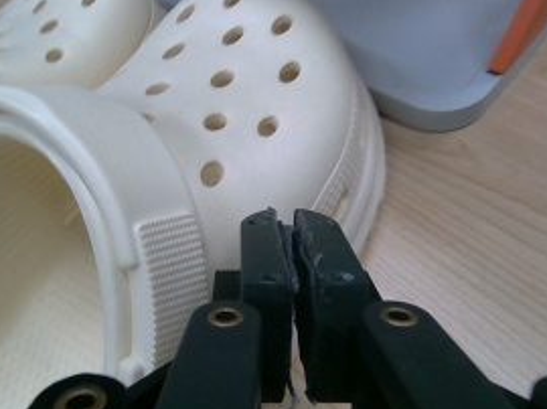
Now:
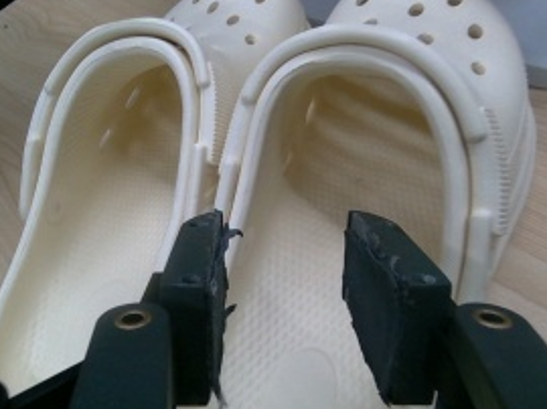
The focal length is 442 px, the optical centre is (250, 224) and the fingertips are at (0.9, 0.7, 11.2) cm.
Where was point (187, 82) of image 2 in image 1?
out of view
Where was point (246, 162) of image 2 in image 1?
out of view
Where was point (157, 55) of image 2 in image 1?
out of view
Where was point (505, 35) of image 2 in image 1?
[332, 77]
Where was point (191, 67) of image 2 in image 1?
out of view
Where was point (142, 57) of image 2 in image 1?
out of view
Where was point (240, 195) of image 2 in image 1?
out of view
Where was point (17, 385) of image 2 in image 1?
out of view
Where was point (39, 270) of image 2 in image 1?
out of view
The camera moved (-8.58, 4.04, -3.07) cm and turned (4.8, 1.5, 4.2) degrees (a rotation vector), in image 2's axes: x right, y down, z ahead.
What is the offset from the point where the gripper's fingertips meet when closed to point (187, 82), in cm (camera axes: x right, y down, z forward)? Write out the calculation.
Match in image 1: out of view, so can't triangulate
Depth ≈ 15.6 cm
Right of the camera = (x - centre x) · depth / focal length = (187 - 250) · 15.6 / 442 = -2.2 cm
Down from the camera = (y - centre y) · depth / focal length = (82 - 224) · 15.6 / 442 = -5.0 cm
From the fingertips = (right, down, depth) - fingertips = (-2.2, -5.0, 15.6) - (0.9, 0.7, 11.2) = (-3.1, -5.7, 4.4) cm
Between the fingers? no
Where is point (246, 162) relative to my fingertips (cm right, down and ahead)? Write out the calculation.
Match in image 1: out of view, so can't triangulate
Depth ≈ 14.8 cm
Right of the camera = (x - centre x) · depth / focal length = (246 - 250) · 14.8 / 442 = -0.1 cm
Down from the camera = (y - centre y) · depth / focal length = (162 - 224) · 14.8 / 442 = -2.1 cm
From the fingertips = (right, down, depth) - fingertips = (-0.1, -2.1, 14.8) - (0.9, 0.7, 11.2) = (-1.0, -2.8, 3.6) cm
Between the fingers? no
